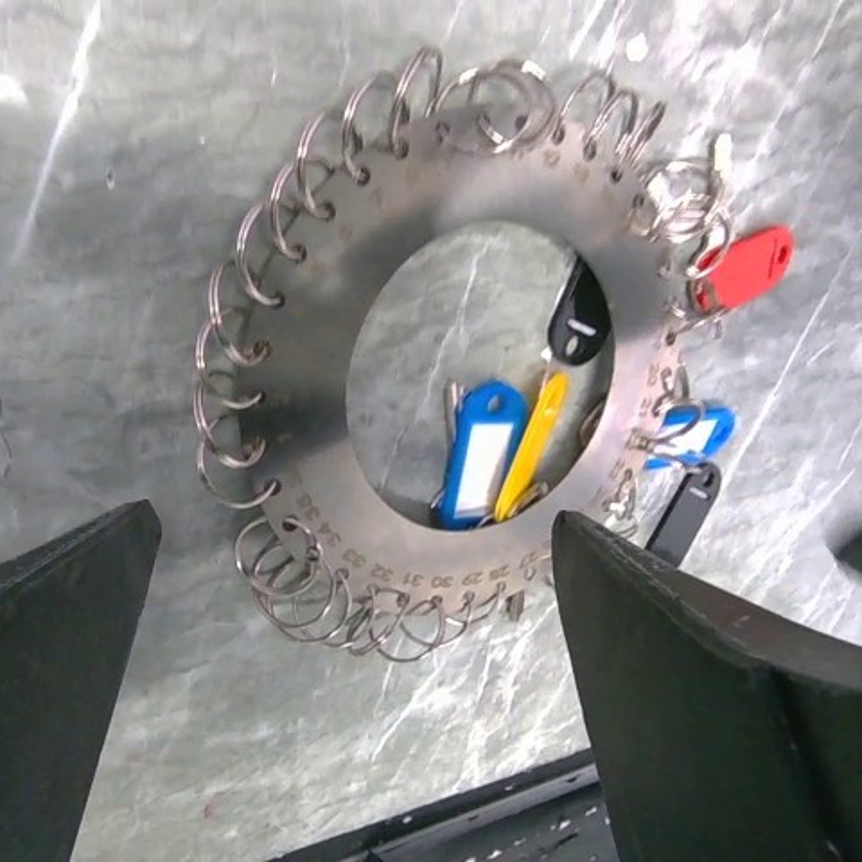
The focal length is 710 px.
[request] Could the gripper sweep through the whole right half of the photo and hit the red-headed key @ x=758, y=259?
(A) no
(B) yes
[reply] (B) yes
[request] Imagine showing someone this image flipped left-to-right; which object would they see farther left, the red-headed key @ x=758, y=259 or the yellow tag @ x=543, y=421?
(A) the red-headed key
(B) the yellow tag
[reply] (A) the red-headed key
[request] Someone who gets it right says the yellow tag @ x=543, y=421 is on which side of the gripper in the camera view, left or right?
(A) right
(B) left
[reply] (A) right
